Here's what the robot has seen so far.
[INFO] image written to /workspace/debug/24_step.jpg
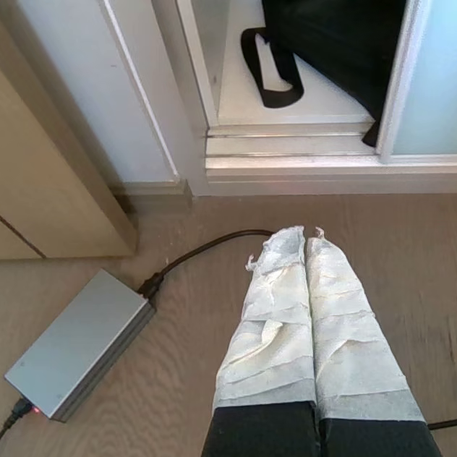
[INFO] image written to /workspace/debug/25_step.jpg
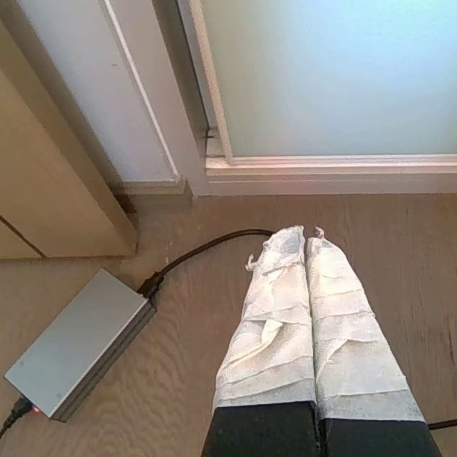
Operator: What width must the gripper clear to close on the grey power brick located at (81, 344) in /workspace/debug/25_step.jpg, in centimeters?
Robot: 11.6
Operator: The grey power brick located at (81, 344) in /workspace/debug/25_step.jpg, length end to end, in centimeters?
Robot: 22.0
